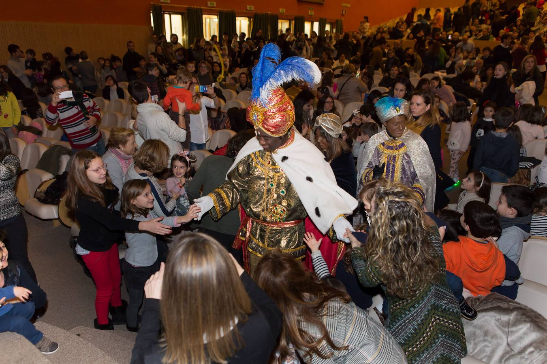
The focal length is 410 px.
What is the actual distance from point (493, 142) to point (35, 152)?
16.9ft

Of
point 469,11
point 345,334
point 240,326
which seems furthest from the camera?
point 469,11

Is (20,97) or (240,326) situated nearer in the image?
(240,326)

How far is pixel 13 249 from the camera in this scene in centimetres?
309

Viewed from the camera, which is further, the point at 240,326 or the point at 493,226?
the point at 493,226

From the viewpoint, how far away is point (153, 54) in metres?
10.6

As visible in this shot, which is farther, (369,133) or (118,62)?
(118,62)

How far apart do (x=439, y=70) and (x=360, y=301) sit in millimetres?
10567

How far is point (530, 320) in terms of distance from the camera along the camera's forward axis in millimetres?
1908

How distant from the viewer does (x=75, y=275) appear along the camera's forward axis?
388 cm

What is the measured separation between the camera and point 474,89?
26.7 feet

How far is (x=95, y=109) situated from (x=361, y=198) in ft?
11.9

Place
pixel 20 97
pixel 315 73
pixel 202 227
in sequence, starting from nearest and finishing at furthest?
pixel 315 73 → pixel 202 227 → pixel 20 97

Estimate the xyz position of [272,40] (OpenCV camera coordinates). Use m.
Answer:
(-0.02, -4.39, 12.87)

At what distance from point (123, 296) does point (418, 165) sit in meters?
2.65

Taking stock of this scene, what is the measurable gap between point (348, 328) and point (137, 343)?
2.61 ft

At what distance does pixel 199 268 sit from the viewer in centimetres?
124

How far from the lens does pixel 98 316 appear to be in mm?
3051

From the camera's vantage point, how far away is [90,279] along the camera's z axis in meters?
3.81

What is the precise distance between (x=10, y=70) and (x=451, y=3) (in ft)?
72.3

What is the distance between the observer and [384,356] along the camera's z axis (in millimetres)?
1688

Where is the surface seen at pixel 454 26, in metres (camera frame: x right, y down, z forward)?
(7.96, -6.89, 18.30)

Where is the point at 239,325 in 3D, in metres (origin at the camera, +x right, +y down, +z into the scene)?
(-0.11, 0.47, 1.34)
